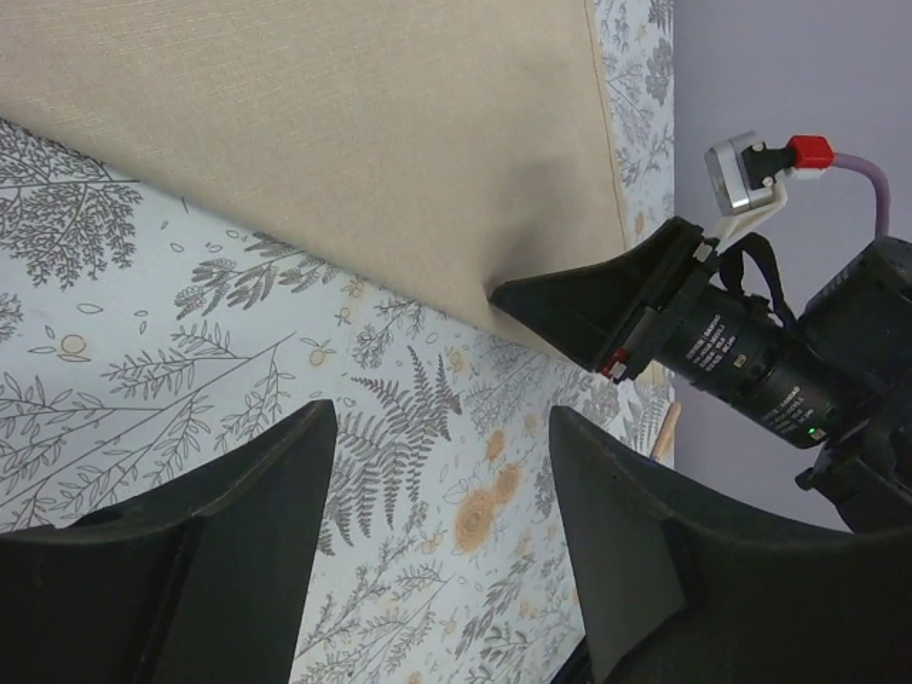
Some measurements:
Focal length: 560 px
The arm's lateral step to align the jaws with the beige napkin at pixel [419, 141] is 1.4 cm to the left.
The camera is separated from the beige napkin by 31.0 cm.
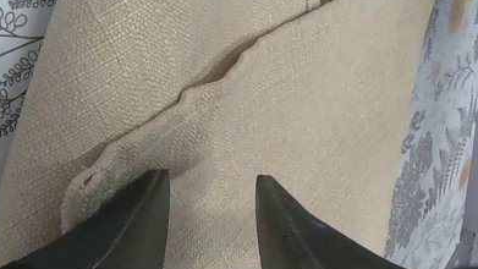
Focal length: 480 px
The arm's lateral step to align the jaws with the beige woven napkin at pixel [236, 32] is 0.9 cm to the right.
The camera is separated from the beige woven napkin by 16.2 cm.
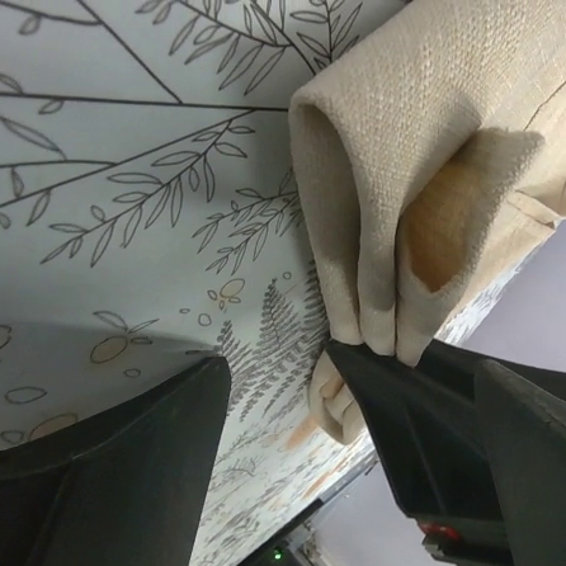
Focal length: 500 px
The arm's lateral step to align the jaws with the beige woven napkin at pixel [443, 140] is 2.1 cm to the right.
The camera is separated from the beige woven napkin by 11.1 cm.
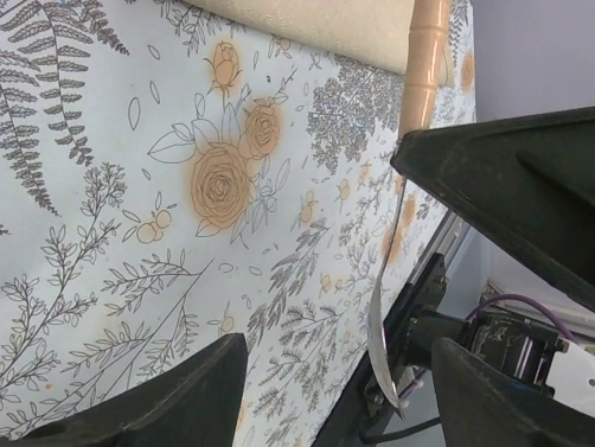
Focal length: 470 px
The arm's lateral step to align the jaws with the peach ridged handle at pixel [428, 32] is 2.6 cm to the right.
The camera is separated from the peach ridged handle at pixel [428, 32] by 13.2 cm.
